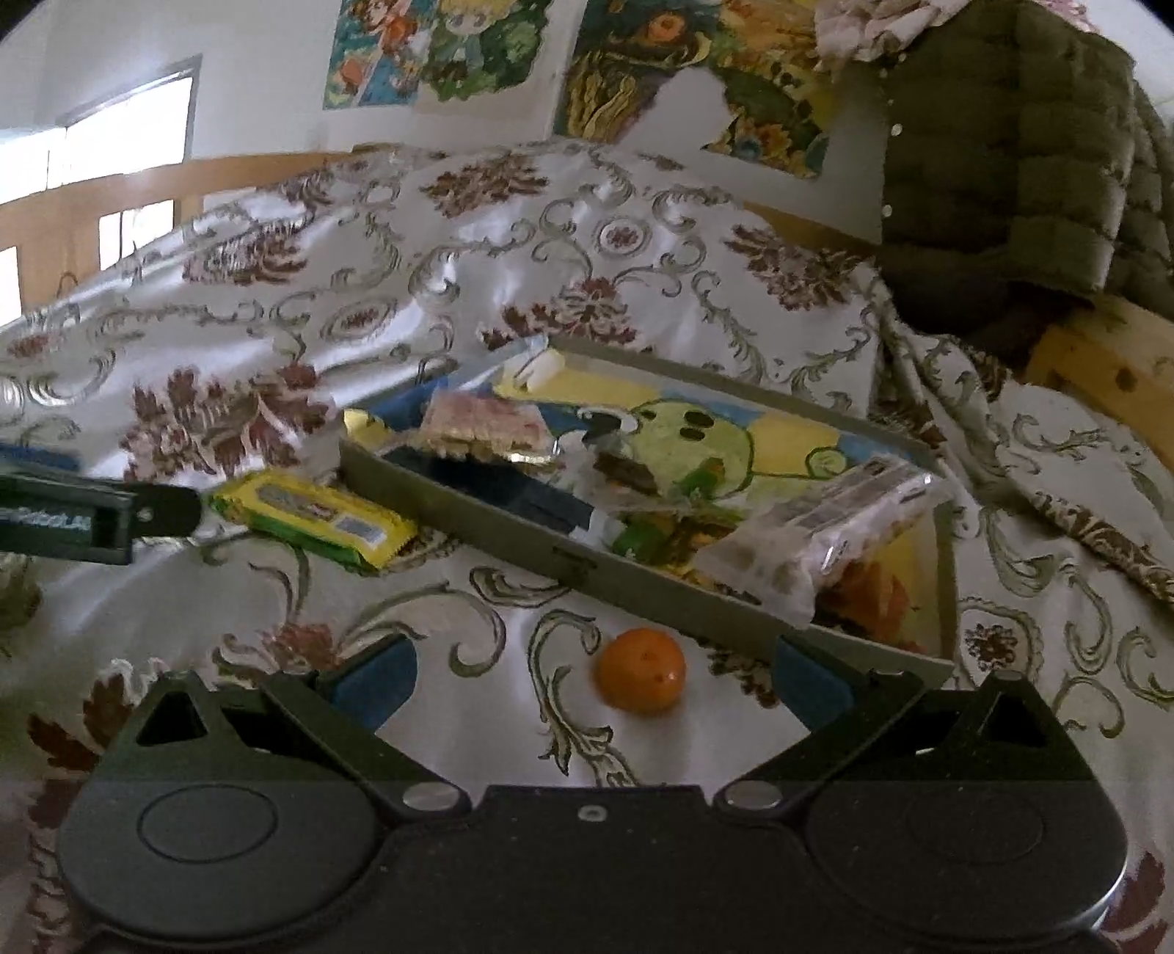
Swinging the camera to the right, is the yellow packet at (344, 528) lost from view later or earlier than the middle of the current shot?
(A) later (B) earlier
(B) earlier
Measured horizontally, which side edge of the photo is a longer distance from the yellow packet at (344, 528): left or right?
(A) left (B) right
(B) right
